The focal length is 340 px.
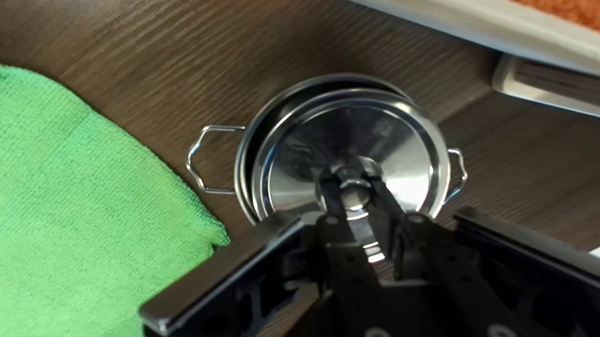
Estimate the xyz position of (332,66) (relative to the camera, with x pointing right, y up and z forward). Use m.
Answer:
(0.017, 0.054, 0.178)

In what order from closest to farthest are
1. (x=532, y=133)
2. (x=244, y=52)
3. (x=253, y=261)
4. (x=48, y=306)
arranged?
(x=253, y=261)
(x=244, y=52)
(x=532, y=133)
(x=48, y=306)

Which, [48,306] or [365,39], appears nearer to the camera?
[365,39]

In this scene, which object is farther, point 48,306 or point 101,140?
point 48,306

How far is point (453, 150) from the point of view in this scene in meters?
0.199

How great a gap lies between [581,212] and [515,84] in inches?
4.46

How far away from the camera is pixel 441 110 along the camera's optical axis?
0.629 ft

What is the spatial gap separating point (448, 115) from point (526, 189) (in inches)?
3.04

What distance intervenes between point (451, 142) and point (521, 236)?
3.76 inches

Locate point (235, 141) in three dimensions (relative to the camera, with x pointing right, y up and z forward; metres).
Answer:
(-0.036, 0.016, 0.191)

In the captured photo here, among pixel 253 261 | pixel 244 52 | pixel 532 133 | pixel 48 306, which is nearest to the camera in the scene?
pixel 253 261

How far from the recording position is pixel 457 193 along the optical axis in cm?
21.2

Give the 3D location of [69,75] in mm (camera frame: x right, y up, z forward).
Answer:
(-112, 46, 168)

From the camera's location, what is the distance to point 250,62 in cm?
17.3

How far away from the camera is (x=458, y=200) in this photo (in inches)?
8.56

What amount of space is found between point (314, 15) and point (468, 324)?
146mm

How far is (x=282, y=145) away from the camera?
0.551 feet

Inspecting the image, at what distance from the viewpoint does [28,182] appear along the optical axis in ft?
0.611

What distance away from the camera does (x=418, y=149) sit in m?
0.174

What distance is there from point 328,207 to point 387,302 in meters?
0.068

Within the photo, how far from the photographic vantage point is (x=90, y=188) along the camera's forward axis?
192 millimetres

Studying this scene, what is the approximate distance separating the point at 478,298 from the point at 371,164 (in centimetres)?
9.6

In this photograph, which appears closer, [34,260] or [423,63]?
[423,63]
